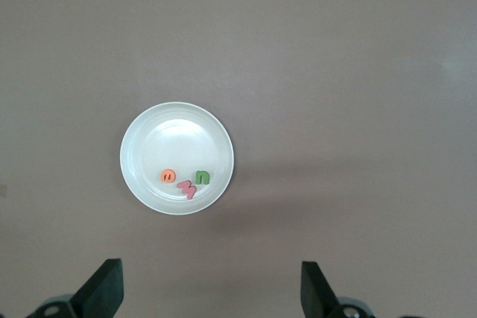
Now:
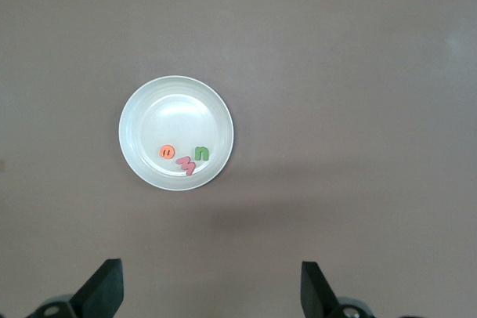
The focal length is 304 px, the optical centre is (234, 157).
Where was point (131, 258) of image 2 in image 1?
[133, 281]
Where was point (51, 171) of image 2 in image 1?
[53, 196]
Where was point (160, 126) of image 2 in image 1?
[160, 151]
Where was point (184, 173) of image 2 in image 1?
[185, 197]
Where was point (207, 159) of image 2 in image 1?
[207, 183]
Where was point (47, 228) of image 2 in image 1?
[49, 252]
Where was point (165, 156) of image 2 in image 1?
[166, 180]
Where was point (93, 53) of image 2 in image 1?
[94, 80]
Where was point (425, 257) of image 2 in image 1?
[425, 277]
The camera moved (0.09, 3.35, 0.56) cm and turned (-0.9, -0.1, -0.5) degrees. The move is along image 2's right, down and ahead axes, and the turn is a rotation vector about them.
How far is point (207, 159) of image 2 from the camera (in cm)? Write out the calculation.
Match in image 1: (207, 183)
Lens distortion: small
Without the rotation = (207, 183) rotated by (0.9, 0.1, 0.5) degrees = (207, 178)
Disparity in y = 178 − 159 = 19 px
Pixels from centre = 178 − 157 = 21 px
Depth = (focal length × move down − pixels from centre × move ahead) ÷ disparity = (304 × 3.35 − 21 × 0.56) ÷ 19 = (1018.4 − 11.76) ÷ 19 = 1006.64 ÷ 19 = 53.0 cm
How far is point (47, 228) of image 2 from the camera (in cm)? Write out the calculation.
Match in image 1: (49, 252)
Lens distortion: small
Without the rotation = (49, 252) rotated by (0.9, 0.1, 0.5) degrees = (50, 245)
Disparity in y = 245 − 228 = 17 px
Pixels from centre = 245 − 157 = 88 px
Depth = (focal length × move down − pixels from centre × move ahead) ÷ disparity = (304 × 3.35 − 88 × 0.56) ÷ 17 = (1018.4 − 49.28) ÷ 17 = 969.12 ÷ 17 = 57.0 cm
